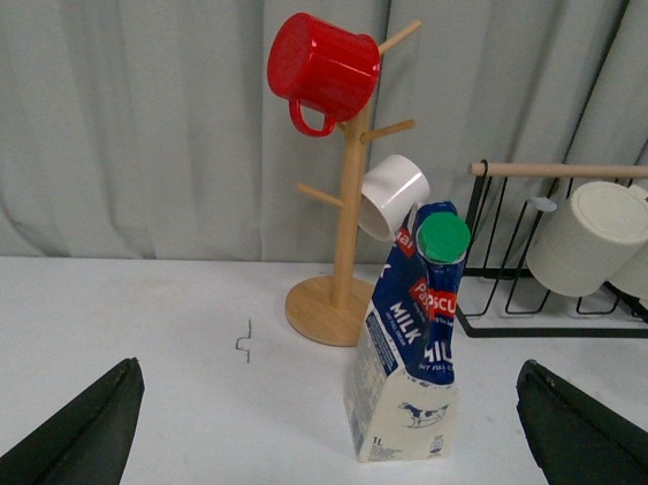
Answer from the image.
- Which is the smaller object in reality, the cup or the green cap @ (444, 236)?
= green cap
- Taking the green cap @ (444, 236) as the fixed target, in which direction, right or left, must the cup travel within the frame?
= right
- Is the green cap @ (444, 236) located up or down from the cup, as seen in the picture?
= down
